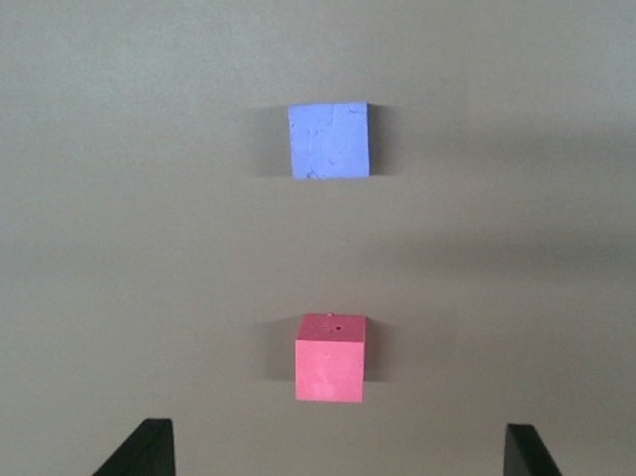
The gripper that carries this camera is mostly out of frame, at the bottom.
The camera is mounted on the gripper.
**Left or right: which way must the jaws travel to line up with the pinkish-red cube near <331, 339>?**
left

**How far laterally do the gripper fingers have to travel to be aligned with the bluish-purple cube near <331, 129>? Round it.**
I'd say 1 inch left.

**how far do I still have to push forward to be even with the bluish-purple cube near <331, 129>
Round it.**
11 inches more.

**How far does the arm still need to advance before the fingertips are even with the pinkish-red cube near <331, 339>? Round it.**
I'd say 13 inches.

